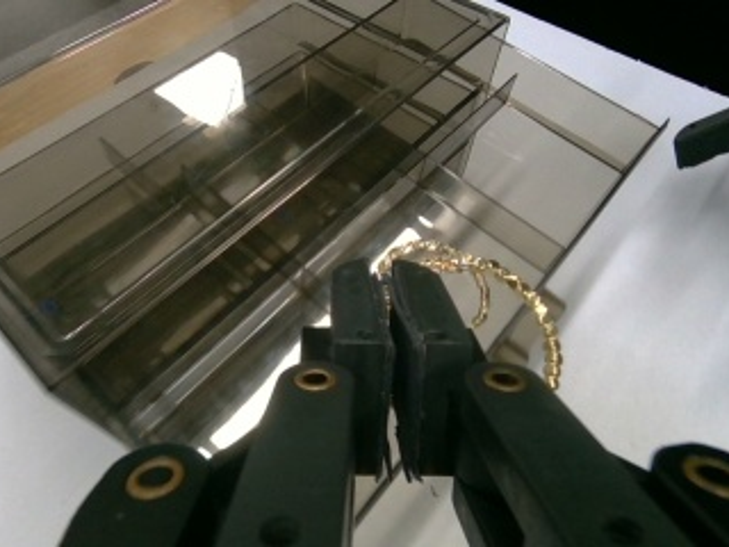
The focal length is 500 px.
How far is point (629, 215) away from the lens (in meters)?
0.31

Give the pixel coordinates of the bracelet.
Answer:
(538, 308)

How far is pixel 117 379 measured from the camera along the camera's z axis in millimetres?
140

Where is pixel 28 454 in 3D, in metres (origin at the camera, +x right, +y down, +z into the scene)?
(-0.151, 0.082, 0.211)

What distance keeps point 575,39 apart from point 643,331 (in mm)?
258

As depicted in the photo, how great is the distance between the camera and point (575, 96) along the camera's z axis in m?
0.23

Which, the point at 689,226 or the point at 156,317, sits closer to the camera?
the point at 156,317

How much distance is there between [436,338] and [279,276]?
114 millimetres

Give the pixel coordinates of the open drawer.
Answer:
[577,160]

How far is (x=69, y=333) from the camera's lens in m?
0.13

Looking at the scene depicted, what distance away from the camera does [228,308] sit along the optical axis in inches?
6.89

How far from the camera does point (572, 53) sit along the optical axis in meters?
0.40

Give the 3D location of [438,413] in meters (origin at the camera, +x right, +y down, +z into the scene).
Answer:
(0.012, 0.022, 0.080)

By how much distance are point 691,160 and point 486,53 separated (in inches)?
5.24

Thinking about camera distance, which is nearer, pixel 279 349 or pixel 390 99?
pixel 390 99

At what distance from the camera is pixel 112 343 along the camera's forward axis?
0.14 m

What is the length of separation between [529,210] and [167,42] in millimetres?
223

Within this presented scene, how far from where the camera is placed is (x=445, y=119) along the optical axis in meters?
0.24

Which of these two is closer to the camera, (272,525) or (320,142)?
(272,525)
